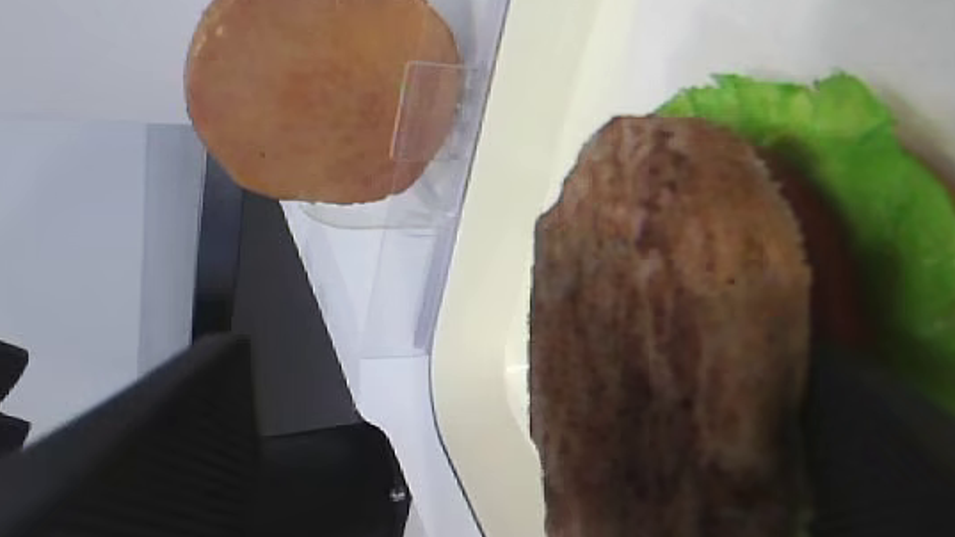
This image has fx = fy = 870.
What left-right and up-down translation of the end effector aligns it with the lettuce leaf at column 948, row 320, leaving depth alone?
right 61 millimetres / up 4 millimetres
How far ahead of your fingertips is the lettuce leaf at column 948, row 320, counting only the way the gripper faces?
10 millimetres
